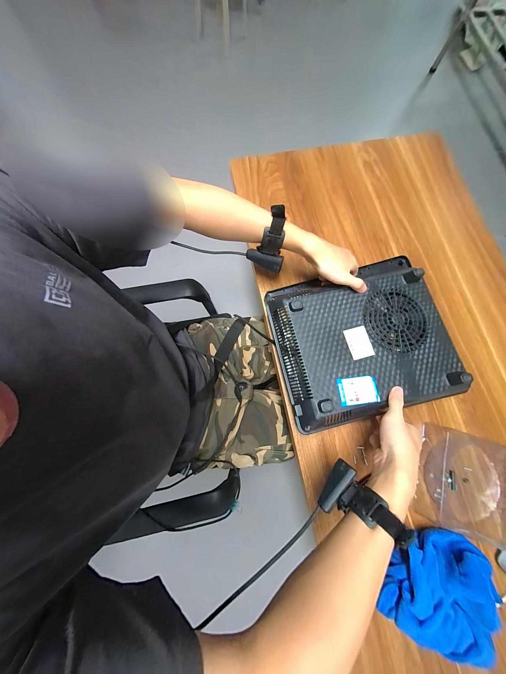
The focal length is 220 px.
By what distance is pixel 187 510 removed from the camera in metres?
0.465

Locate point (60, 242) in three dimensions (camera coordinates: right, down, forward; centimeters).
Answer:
(-21.6, -10.6, 24.5)

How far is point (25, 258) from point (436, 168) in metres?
0.865

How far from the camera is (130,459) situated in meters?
0.278

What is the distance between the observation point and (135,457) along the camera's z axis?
0.944 ft

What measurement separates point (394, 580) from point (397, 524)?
0.692ft

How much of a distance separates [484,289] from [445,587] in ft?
1.918

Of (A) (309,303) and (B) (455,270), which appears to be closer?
(A) (309,303)

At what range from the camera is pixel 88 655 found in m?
0.158

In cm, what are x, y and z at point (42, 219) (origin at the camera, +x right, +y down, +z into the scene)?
(-22.0, -12.3, 22.8)

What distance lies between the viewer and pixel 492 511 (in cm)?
41.5

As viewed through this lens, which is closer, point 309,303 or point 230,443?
point 309,303

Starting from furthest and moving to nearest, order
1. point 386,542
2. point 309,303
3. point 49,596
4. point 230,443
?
point 230,443 > point 309,303 > point 386,542 > point 49,596

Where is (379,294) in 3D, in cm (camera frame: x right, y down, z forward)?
(24.3, -8.1, 42.0)

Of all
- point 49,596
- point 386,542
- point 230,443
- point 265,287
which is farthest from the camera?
point 230,443

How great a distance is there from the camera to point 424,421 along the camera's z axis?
1.453 ft

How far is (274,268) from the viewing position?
41.1cm

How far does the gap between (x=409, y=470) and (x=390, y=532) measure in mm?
72

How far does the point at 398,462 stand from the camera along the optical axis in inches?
11.06

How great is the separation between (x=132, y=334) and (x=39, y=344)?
114mm

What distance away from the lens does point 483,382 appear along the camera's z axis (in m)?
0.467

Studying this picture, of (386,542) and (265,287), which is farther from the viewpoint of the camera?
(265,287)

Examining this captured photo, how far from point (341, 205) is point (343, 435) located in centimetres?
53.2
